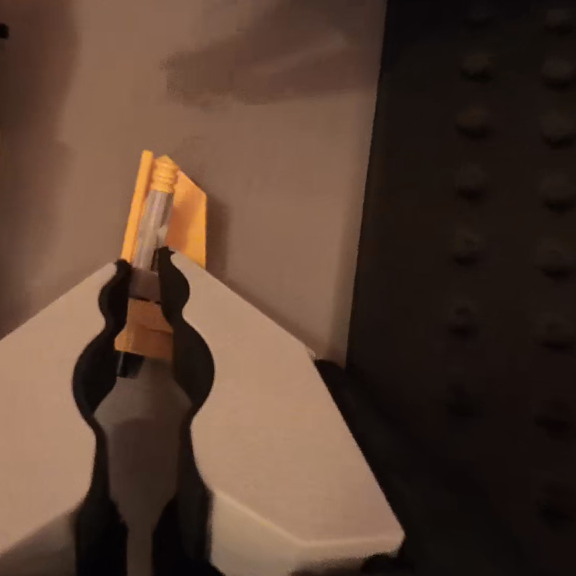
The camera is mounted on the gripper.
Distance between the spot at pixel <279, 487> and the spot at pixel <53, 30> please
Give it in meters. 0.189 m
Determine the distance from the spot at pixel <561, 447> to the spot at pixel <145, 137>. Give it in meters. 0.152 m
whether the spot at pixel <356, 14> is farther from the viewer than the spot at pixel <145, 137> yes
